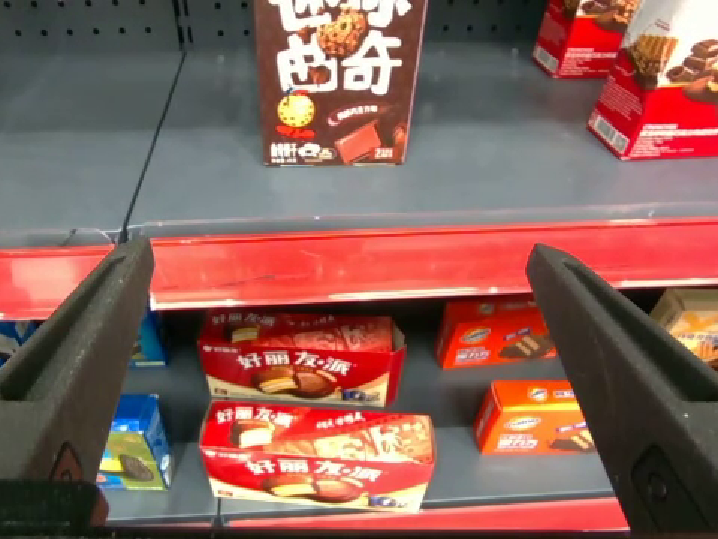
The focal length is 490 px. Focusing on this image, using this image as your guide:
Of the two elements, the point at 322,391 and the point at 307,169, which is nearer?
the point at 307,169

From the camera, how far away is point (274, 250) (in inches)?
10.66

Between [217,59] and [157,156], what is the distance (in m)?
0.194

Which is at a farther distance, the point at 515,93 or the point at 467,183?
the point at 515,93

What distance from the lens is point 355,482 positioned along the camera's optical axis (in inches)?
20.72

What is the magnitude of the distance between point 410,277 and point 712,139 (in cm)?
22.4

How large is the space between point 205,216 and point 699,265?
0.293 metres

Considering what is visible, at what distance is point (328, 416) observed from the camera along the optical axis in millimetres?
528

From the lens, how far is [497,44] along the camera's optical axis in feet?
1.698

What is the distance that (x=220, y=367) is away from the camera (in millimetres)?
614

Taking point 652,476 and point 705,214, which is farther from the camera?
point 705,214

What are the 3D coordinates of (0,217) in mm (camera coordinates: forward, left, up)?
(263, 207, 30)

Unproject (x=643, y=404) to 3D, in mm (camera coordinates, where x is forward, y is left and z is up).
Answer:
(87, -47, -23)

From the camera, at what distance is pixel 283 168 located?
315 millimetres

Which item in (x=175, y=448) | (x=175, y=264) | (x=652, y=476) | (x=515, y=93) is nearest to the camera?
(x=652, y=476)

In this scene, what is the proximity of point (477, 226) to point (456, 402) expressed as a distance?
452mm

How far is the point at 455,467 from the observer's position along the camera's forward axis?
61.8cm

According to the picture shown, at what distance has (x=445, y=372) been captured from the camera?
0.716 m

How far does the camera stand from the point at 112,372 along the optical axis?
0.093 m

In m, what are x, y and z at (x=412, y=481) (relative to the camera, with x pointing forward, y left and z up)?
(0.525, -0.054, -0.223)

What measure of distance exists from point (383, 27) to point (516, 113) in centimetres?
16.6

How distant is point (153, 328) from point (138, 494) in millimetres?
204

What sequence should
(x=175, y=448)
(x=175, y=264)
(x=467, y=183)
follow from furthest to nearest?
(x=175, y=448), (x=467, y=183), (x=175, y=264)
